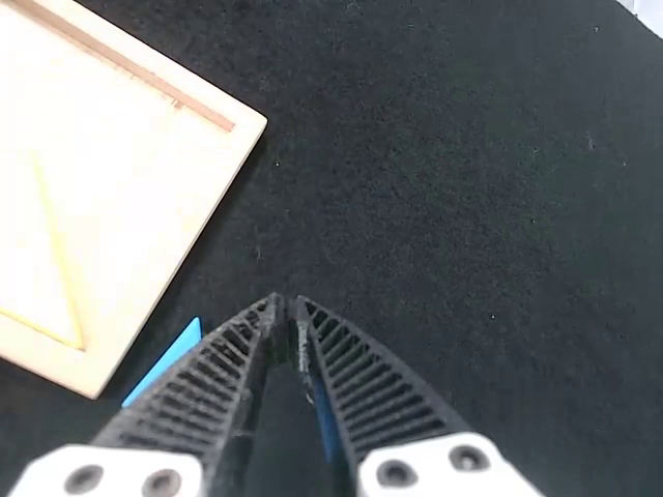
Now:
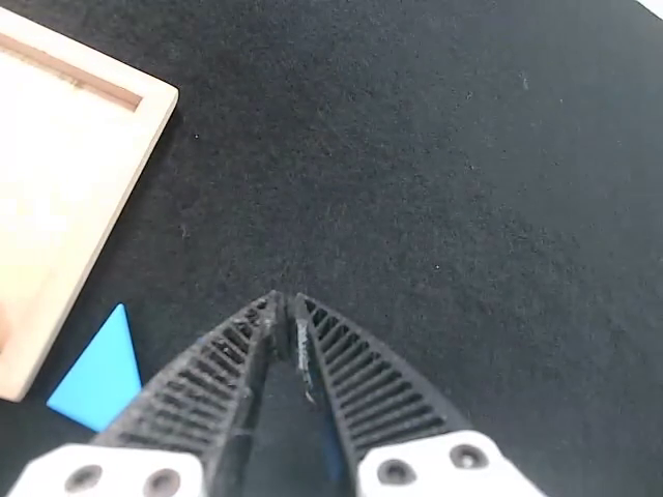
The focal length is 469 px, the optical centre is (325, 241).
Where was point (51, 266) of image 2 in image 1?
[137, 274]
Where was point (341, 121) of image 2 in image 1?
[411, 164]
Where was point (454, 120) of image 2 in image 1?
[519, 173]
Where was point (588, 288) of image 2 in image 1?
[639, 356]
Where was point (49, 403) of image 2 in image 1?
[123, 406]
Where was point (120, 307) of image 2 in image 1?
[196, 320]
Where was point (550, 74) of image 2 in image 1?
[615, 137]
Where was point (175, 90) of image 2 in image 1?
[264, 120]
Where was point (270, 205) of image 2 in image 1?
[339, 238]
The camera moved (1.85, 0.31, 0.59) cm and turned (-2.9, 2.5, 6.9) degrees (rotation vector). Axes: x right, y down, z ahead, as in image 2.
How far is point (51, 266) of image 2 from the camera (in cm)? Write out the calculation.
In image 1: (137, 274)
Lens distortion: small
With the camera's turn undone = (137, 274) rotated by (2.9, -2.5, -6.9) degrees = (118, 275)
Shift in x = 118 − 51 = 67 px
Pixels from centre = 118 − 325 = -207 px
Depth = (focal length × move right − pixels from centre × move ahead) / shift = (469 × 1.85 − (-207) × 0.59) / 67 = (867.65 − (-122.13)) / 67 = 989.78 / 67 = 14.8 cm
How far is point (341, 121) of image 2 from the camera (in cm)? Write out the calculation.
In image 1: (411, 164)
Lens distortion: small
With the camera's turn undone = (411, 164) rotated by (2.9, -2.5, -6.9) degrees = (380, 131)
Shift in x = 380 − 341 = 39 px
Pixels from centre = 380 − 325 = 55 px
Depth = (focal length × move right − pixels from centre × move ahead) / shift = (469 × 1.85 − 55 × 0.59) / 39 = (867.65 − 32.45) / 39 = 835.2 / 39 = 21.4 cm
